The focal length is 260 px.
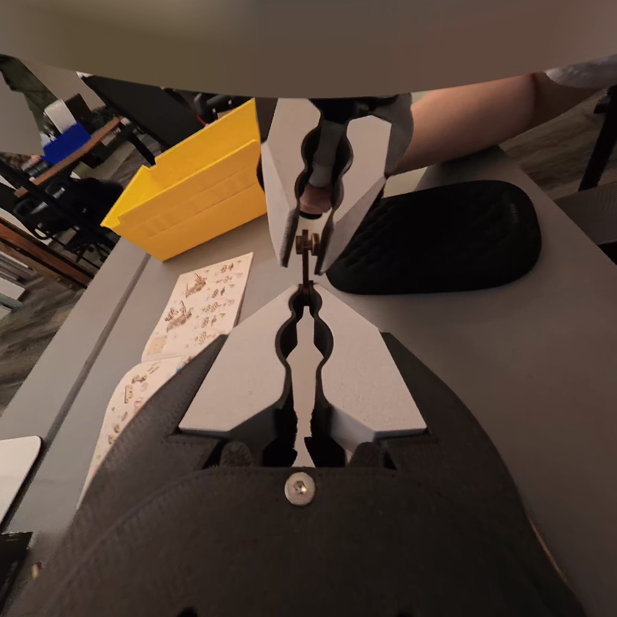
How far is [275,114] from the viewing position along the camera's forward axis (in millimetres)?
138

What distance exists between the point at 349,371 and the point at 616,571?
0.532ft

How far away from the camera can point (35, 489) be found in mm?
286

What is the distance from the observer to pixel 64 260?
1.84 meters

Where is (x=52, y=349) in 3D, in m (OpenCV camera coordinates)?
(-0.455, 0.073, 0.461)

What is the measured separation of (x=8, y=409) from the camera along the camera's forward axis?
0.41 m

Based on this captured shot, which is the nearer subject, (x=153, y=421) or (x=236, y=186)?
(x=153, y=421)

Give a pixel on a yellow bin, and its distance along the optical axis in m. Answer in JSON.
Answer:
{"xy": [190, 203], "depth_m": 0.389}

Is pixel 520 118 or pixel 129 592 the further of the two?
pixel 520 118

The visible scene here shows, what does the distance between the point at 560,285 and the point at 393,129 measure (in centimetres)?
16.5

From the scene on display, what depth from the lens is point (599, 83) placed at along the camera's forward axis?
0.23 m

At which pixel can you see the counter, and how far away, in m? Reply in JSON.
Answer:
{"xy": [434, 350], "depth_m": 0.199}

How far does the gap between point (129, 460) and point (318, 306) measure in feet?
0.27

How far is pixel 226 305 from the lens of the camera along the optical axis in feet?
1.08

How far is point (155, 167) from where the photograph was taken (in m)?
0.53

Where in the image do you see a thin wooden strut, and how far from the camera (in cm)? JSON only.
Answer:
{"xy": [304, 267], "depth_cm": 13.1}

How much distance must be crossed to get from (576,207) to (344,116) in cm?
36.5

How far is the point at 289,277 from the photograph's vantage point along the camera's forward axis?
1.032 feet

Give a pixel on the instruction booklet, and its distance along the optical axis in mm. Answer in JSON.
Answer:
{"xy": [207, 303], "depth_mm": 350}

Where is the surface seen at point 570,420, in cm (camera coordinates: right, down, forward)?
(15.0, 6.4, 14.8)
